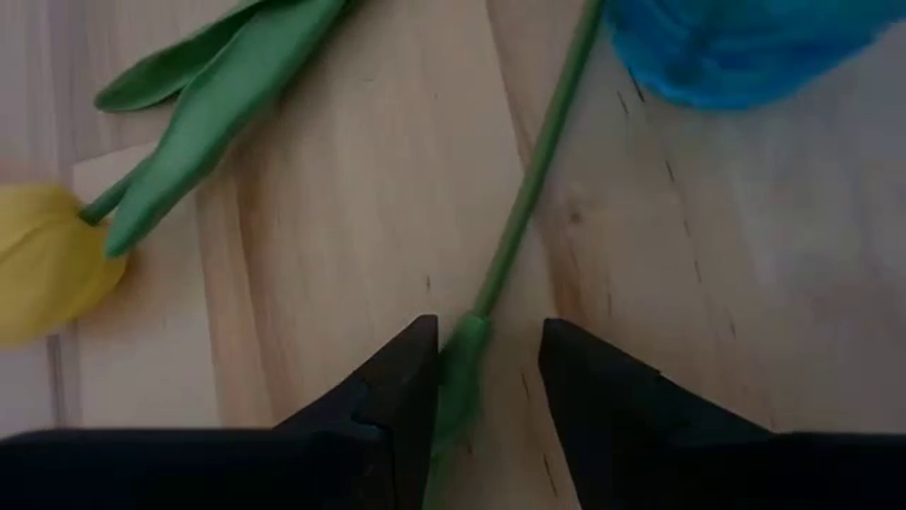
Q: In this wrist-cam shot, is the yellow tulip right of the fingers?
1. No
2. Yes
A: 1
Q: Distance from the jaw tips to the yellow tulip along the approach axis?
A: 0.012 m
